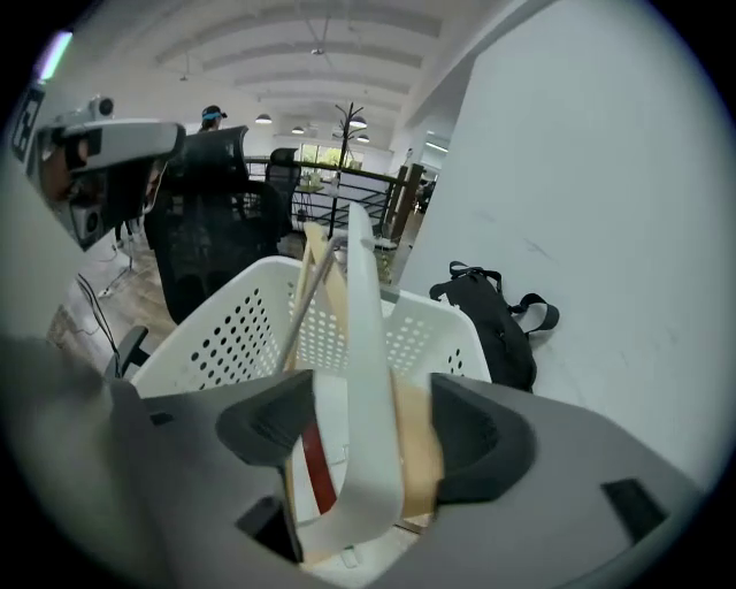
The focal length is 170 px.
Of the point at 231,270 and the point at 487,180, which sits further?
the point at 487,180

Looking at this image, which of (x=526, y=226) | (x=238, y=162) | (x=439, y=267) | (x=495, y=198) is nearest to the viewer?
(x=238, y=162)

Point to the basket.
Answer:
(230, 334)

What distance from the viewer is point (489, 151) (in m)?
0.55

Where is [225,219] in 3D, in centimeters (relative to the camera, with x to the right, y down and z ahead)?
(-41.9, -20.5, 40.4)

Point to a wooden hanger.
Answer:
(420,436)

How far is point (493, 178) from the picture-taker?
1.761 ft

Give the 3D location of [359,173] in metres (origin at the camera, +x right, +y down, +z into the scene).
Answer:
(-0.137, -1.516, 2.028)

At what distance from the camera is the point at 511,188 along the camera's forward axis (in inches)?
17.83

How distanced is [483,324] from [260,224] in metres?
0.64

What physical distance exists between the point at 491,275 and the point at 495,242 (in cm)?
14.4

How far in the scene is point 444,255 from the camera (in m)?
0.89

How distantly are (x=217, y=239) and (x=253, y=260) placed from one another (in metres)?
0.13

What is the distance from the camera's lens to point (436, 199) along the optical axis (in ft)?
3.54

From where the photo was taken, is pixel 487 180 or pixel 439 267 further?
pixel 439 267

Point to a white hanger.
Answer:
[362, 334]

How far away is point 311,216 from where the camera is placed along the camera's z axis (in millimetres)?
2467

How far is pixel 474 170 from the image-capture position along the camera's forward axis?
666 mm

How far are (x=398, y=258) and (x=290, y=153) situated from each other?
1873 millimetres

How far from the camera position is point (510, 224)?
46.4 centimetres
